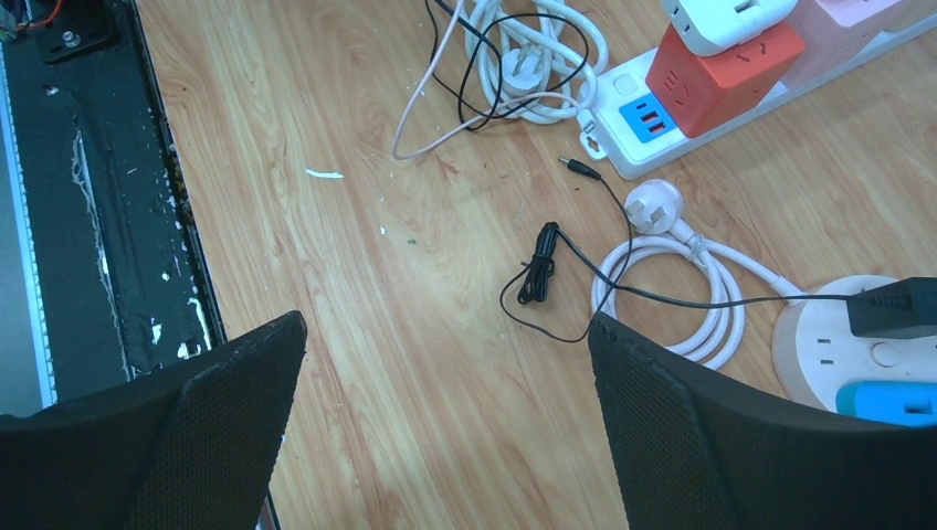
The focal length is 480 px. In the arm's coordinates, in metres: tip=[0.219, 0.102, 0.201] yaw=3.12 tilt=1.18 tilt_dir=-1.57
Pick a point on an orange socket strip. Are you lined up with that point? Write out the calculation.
Orange socket strip: pixel (714, 87)
Spot straight below the gripper: (466, 373)
Offset right in the image ≈ 0.152 m
Offset up in the image ≈ 0.159 m
Image right, in the arm's axes = (cos(yaw), sin(yaw)) = (cos(3.12), sin(3.12)) = (-1.000, 0.022)
Image up, in the arm's axes = (-sin(yaw), cos(yaw)) = (-0.022, -1.000)
Move = offset right × image right + offset up × image up = 0.152 × (-1.000, 0.022) + 0.159 × (-0.022, -1.000) = (-0.155, -0.156) m
Target = tip + move = (0.219, 0.102) + (-0.155, -0.156) = (0.064, -0.054) m
Distance to move = √((-0.155)² + (-0.156)²) = 0.220 m
Lined up (within 0.02 m)? 0.220 ≥ 0.02, so no
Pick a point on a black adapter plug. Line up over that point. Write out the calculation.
Black adapter plug: pixel (893, 309)
Spot straight below the gripper: (466, 373)
Offset right in the image ≈ 0.235 m
Offset up in the image ≈ 0.027 m
Image right, in the arm's axes = (cos(yaw), sin(yaw)) = (cos(3.12), sin(3.12)) = (-1.000, 0.022)
Image up, in the arm's axes = (-sin(yaw), cos(yaw)) = (-0.022, -1.000)
Move = offset right × image right + offset up × image up = 0.235 × (-1.000, 0.022) + 0.027 × (-0.022, -1.000) = (-0.236, -0.022) m
Target = tip + move = (0.219, 0.102) + (-0.236, -0.022) = (-0.017, 0.080) m
Distance to move = √((-0.236)² + (-0.022)²) = 0.237 m
Lined up to begin with (within 0.02 m)? 0.237 ≥ 0.02, so no
